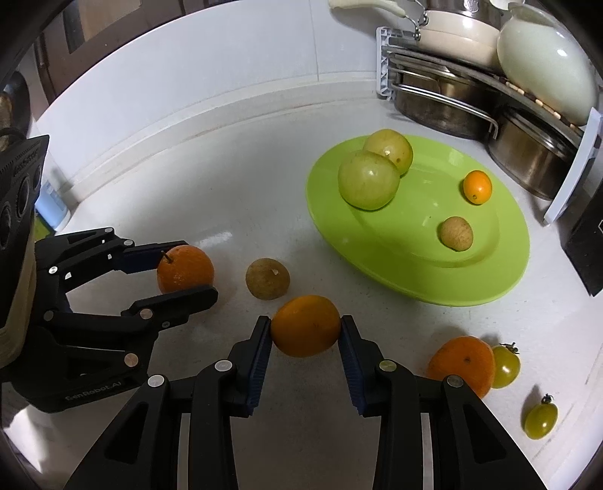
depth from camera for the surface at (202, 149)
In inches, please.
~12 inches
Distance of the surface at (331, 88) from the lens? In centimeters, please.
~36 centimeters
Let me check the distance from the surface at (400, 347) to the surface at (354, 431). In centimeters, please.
~6 centimeters
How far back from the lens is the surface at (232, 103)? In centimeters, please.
~33 centimeters
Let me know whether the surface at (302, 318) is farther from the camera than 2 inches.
Yes
